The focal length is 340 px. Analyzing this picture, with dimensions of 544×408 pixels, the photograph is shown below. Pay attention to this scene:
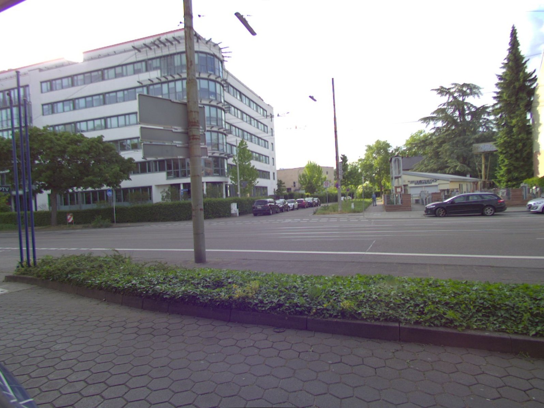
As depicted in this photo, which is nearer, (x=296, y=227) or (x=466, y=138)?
(x=296, y=227)

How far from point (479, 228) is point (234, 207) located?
933 inches

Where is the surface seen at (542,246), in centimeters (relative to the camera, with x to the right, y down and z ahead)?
(763, 117, 968)

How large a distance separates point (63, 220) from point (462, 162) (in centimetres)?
7778

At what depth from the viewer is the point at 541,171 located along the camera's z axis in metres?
36.1

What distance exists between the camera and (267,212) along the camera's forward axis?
33619 millimetres

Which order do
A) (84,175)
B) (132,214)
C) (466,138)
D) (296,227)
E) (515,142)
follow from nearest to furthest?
(296,227) → (84,175) → (132,214) → (515,142) → (466,138)

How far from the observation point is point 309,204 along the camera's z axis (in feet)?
183

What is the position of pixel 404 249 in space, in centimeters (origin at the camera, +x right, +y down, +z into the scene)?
(406, 137, 1047)

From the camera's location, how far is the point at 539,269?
6.88 m

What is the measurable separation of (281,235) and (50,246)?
11.9 metres

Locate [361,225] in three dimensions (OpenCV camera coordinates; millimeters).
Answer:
(5032, 1172, 19096)

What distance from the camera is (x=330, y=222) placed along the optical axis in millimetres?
22687

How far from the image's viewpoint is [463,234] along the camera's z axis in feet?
41.9

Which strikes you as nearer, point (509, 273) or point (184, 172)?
point (509, 273)

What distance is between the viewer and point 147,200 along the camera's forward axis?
136ft

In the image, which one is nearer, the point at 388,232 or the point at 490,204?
the point at 388,232

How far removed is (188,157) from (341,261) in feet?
16.5

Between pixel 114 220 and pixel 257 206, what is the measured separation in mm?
13345

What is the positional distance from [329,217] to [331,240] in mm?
15499

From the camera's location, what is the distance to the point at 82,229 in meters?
30.8

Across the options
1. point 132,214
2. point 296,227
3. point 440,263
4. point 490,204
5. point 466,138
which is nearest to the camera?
point 440,263

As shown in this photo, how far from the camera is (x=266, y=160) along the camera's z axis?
69124 mm
